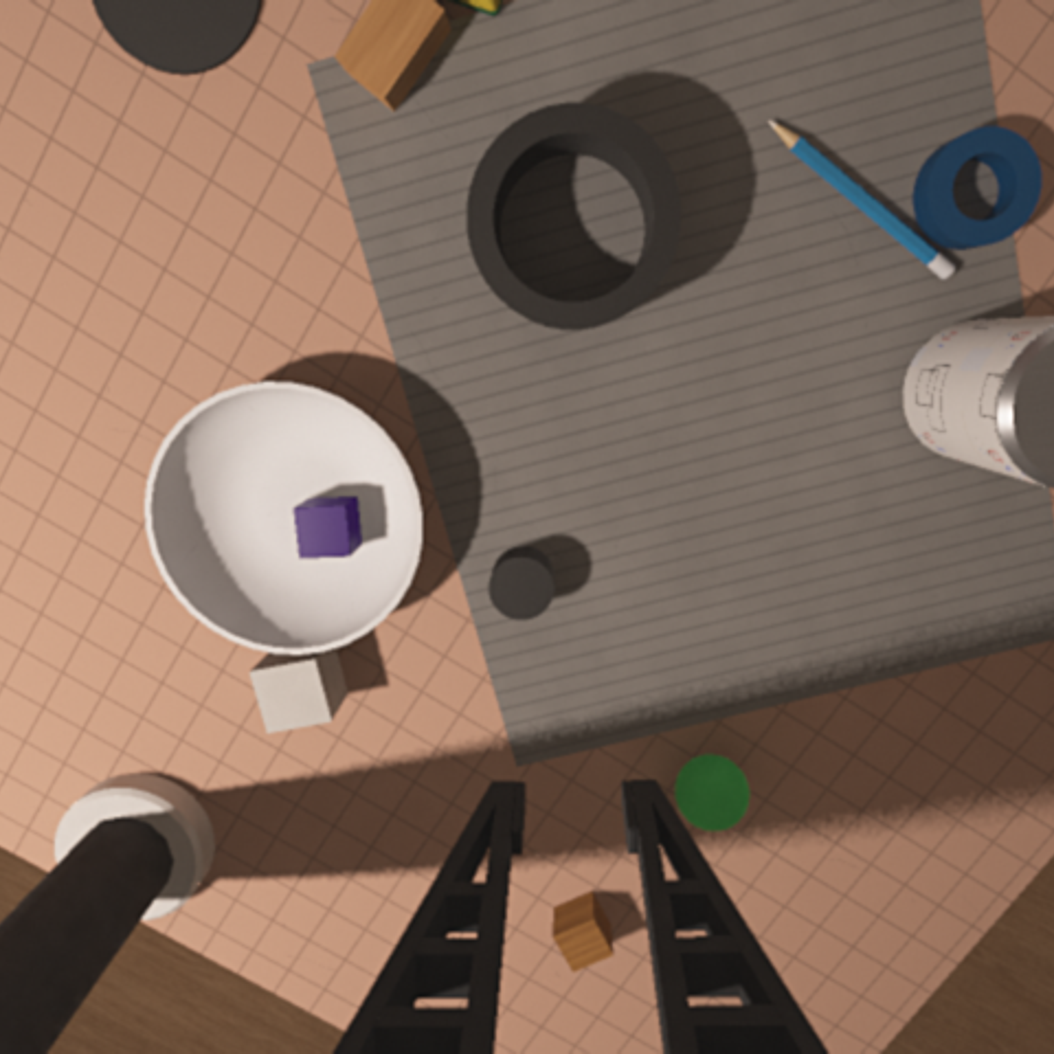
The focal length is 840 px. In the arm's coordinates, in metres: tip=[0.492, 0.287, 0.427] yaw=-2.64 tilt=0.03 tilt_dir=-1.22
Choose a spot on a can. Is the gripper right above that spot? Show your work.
Can: pixel (1044, 398)
Going straight down, the gripper lands at: (565, 481)
Offset right in the image ≈ 0.200 m
Offset up in the image ≈ 0.049 m
Image right, in the arm's axes = (cos(yaw), sin(yaw)) = (cos(-2.64), sin(-2.64)) = (-0.877, -0.481)
Image up, in the arm's axes = (-sin(yaw), cos(yaw)) = (0.481, -0.877)
Move = offset right × image right + offset up × image up = 0.200 × (-0.877, -0.481) + 0.049 × (0.481, -0.877) = (-0.152, -0.139) m
New position = tip + move = (0.492, 0.287) + (-0.152, -0.139) = (0.340, 0.148) m
Distance to move = √((-0.152)² + (-0.139)²) = 0.206 m
Lined up (within 0.02 m)? 0.206 ≥ 0.02, so no
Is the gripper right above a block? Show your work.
Block: pixel (328, 528)
Going straight down, the gripper lands at: (565, 481)
Offset right in the image ≈ -0.126 m
Offset up in the image ≈ -0.016 m
Image right, in the arm's axes = (cos(yaw), sin(yaw)) = (cos(-2.64), sin(-2.64)) = (-0.877, -0.481)
Image up, in the arm's axes = (-sin(yaw), cos(yaw)) = (0.481, -0.877)
Move = offset right × image right + offset up × image up = -0.126 × (-0.877, -0.481) + (-0.016) × (0.481, -0.877) = (0.103, 0.075) m
New position = tip + move = (0.492, 0.287) + (0.103, 0.075) = (0.595, 0.362) m
Distance to move = √(0.103² + 0.075²) = 0.127 m
Lined up (within 0.02 m)? 0.127 ≥ 0.02, so no
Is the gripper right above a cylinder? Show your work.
Cylinder: pixel (521, 582)
Going straight down, the gripper lands at: (565, 481)
Offset right in the image ≈ -0.025 m
Offset up in the image ≈ -0.050 m
Image right, in the arm's axes = (cos(yaw), sin(yaw)) = (cos(-2.64), sin(-2.64)) = (-0.877, -0.481)
Image up, in the arm's axes = (-sin(yaw), cos(yaw)) = (0.481, -0.877)
Move = offset right × image right + offset up × image up = -0.025 × (-0.877, -0.481) + (-0.050) × (0.481, -0.877) = (-0.002, 0.056) m
New position = tip + move = (0.492, 0.287) + (-0.002, 0.056) = (0.490, 0.343) m
Distance to move = √((-0.002)² + 0.056²) = 0.056 m
Lined up (within 0.02 m)? 0.056 ≥ 0.02, so no
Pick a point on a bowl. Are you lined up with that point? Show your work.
Bowl: pixel (247, 517)
Going straight down, the gripper lands at: (565, 481)
Offset right in the image ≈ -0.180 m
Offset up in the image ≈ -0.015 m
Image right, in the arm's axes = (cos(yaw), sin(yaw)) = (cos(-2.64), sin(-2.64)) = (-0.877, -0.481)
Image up, in the arm's axes = (-sin(yaw), cos(yaw)) = (0.481, -0.877)
Move = offset right × image right + offset up × image up = -0.180 × (-0.877, -0.481) + (-0.015) × (0.481, -0.877) = (0.151, 0.100) m
New position = tip + move = (0.492, 0.287) + (0.151, 0.100) = (0.643, 0.387) m
Distance to move = √(0.151² + 0.100²) = 0.181 m
Lined up (within 0.02 m)? 0.181 ≥ 0.02, so no
